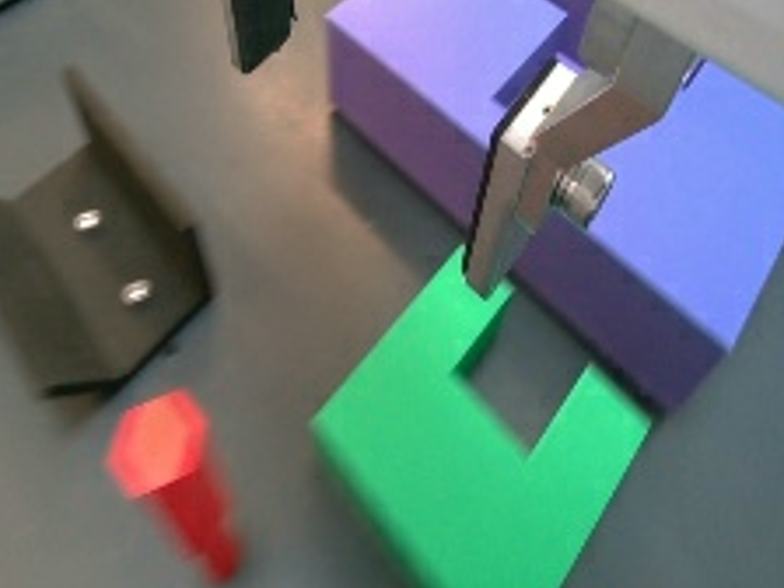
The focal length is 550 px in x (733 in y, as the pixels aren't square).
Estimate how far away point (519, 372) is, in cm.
27.0
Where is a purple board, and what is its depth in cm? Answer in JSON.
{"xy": [428, 54], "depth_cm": 29.4}
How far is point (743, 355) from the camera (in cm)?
27.1
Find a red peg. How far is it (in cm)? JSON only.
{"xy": [162, 456], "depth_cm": 15.0}
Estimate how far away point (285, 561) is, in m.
0.232
